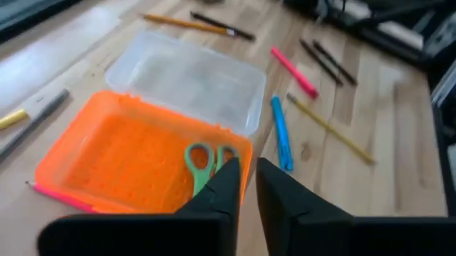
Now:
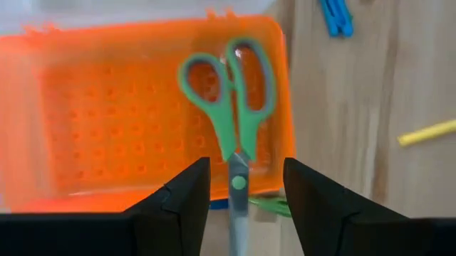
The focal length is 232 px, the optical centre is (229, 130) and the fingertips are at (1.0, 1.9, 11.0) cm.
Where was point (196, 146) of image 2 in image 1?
[174, 196]
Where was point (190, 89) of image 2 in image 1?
[189, 158]
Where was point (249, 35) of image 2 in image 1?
[234, 146]
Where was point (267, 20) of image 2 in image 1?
[247, 143]
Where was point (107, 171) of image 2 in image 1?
[107, 187]
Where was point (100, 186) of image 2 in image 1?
[94, 195]
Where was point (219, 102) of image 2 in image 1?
[203, 171]
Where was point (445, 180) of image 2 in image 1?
out of view
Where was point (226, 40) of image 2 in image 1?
[220, 143]
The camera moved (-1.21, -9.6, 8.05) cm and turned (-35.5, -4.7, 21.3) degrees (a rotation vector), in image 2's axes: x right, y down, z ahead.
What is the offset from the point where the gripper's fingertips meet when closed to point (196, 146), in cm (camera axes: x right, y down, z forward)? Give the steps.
Match in image 1: (174, 196)
Lens distortion: small
Without the rotation = (174, 196) rotated by (35.5, 4.7, -21.3) degrees = (194, 63)
Parallax in y = 63 - 146 = -83 px
Pixels from centre = 63 - 130 = -67 px
Depth = (focal length * move down - pixels from centre * move ahead) / parallax = (232 * (-9.6) - (-67) * 8.05) / (-83) = (-2227.2 - (-539.35)) / (-83) = -1687.85 / (-83) = 20.3 cm
Right of the camera = (x - centre x) * depth / focal length = (196 - 229) * 20.3 / 232 = -2.9 cm
Down from the camera = (y - centre y) * depth / focal length = (146 - 130) * 20.3 / 232 = 1.4 cm
From the fingertips = (right, down, depth) - fingertips = (-2.9, 1.4, 20.3) - (1.0, 1.9, 11.0) = (-3.9, -0.5, 9.3) cm
Between the fingers? no
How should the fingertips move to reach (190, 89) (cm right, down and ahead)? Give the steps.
Match in image 1: (189, 158)
Lens distortion: small
Without the rotation = (189, 158) rotated by (35.5, 4.7, -21.3) degrees = (190, 19)
Parallax in y = 19 - 89 = -70 px
Pixels from centre = 19 - 130 = -111 px
Depth = (focal length * move down - pixels from centre * move ahead) / parallax = (232 * (-9.6) - (-111) * 8.05) / (-70) = (-2227.2 - (-893.55)) / (-70) = -1333.65 / (-70) = 19.1 cm
Right of the camera = (x - centre x) * depth / focal length = (190 - 229) * 19.1 / 232 = -3.2 cm
Down from the camera = (y - centre y) * depth / focal length = (89 - 130) * 19.1 / 232 = -3.4 cm
From the fingertips = (right, down, depth) - fingertips = (-3.2, -3.4, 19.1) - (1.0, 1.9, 11.0) = (-4.2, -5.3, 8.1) cm
Between the fingers? no
